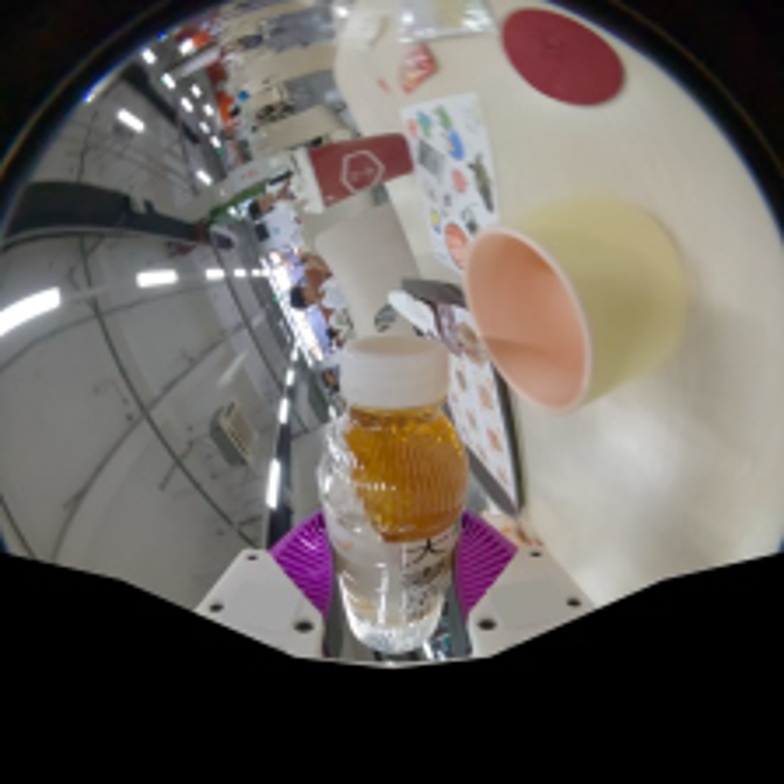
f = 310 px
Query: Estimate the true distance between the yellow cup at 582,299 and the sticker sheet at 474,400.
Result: Close to 15.9 in.
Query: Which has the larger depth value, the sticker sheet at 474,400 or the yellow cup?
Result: The sticker sheet is deeper.
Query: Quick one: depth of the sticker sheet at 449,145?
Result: 8.0 in or so.
